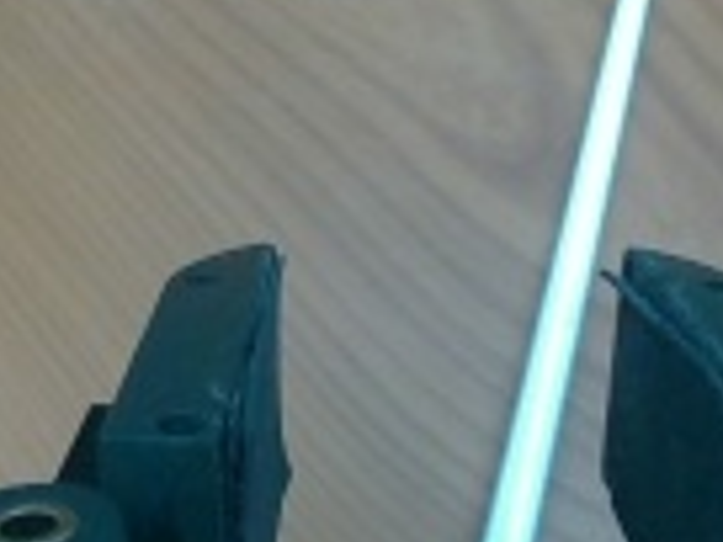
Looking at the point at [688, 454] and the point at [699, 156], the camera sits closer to the point at [688, 454].
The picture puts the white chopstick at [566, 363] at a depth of 184 millimetres.
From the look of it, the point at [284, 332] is 186 millimetres from the camera.
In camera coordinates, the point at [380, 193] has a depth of 200 millimetres.
